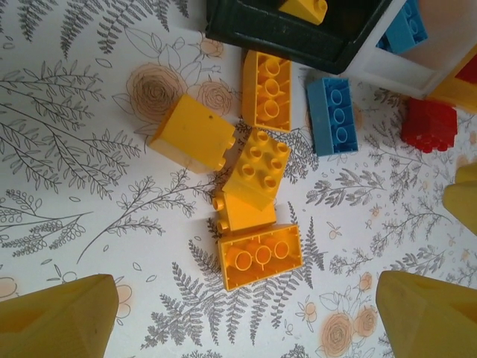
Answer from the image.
**Question:** If this picture were projected onto a screen, which side would the larger blue lego located at (330, 104) be on for the audience in front: right or left?
**Answer:** right

**Question:** If this photo were rotated 90 degrees counterclockwise, would the light-blue lego located at (406, 33) be above or below the larger blue lego located at (330, 104)?
**Answer:** above

**Question:** Would the light-blue lego located at (406, 33) be left of centre in a horizontally flipped copy of this image?
**Answer:** yes

